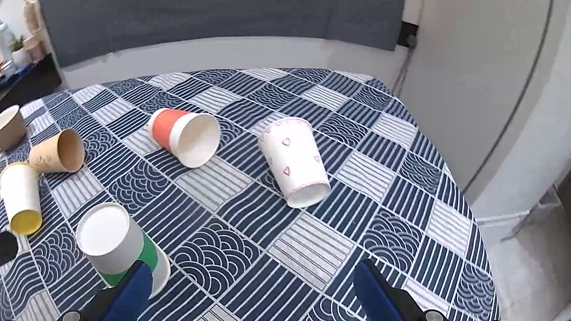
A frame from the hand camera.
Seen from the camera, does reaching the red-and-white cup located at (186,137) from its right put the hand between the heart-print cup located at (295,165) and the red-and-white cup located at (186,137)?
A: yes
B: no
A
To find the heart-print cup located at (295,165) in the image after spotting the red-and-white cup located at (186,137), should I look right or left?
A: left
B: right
B
